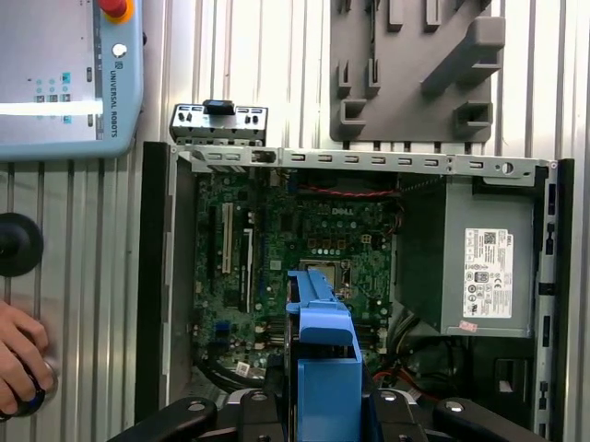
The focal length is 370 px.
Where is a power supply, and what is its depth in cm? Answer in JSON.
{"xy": [484, 267], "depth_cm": 31.4}
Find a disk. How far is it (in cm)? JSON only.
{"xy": [323, 354], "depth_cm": 12.2}
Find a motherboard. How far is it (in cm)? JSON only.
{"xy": [313, 250], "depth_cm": 44.6}
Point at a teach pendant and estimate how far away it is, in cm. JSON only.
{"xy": [64, 75], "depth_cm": 43.6}
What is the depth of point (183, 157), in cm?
31.9
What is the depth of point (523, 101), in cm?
47.3
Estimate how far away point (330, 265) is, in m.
0.449
